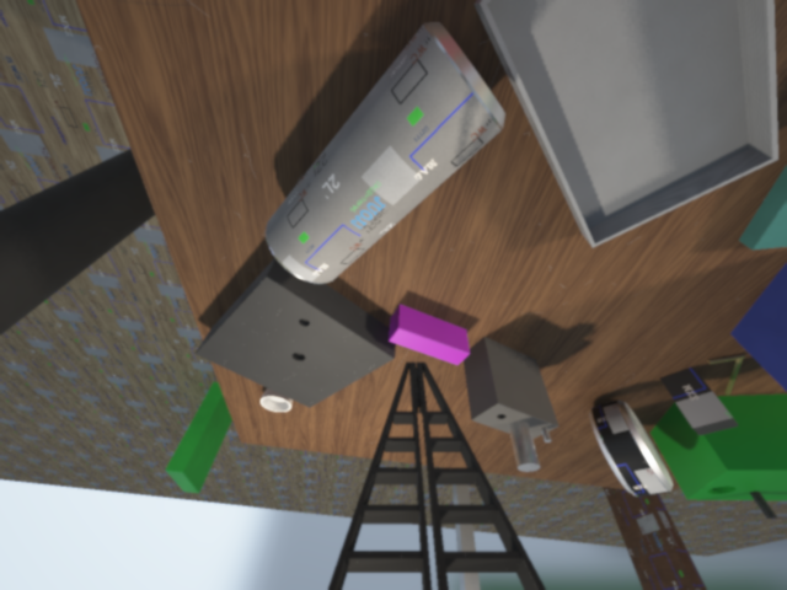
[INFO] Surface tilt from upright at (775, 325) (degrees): 0
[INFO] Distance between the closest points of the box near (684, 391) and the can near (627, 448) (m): 0.04
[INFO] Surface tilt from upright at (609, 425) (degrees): 7
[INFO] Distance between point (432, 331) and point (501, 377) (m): 0.07
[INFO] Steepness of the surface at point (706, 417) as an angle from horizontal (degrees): 90
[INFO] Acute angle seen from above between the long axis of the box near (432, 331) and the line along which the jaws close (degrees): 25
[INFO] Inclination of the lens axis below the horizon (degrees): 48
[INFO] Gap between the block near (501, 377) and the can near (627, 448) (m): 0.08
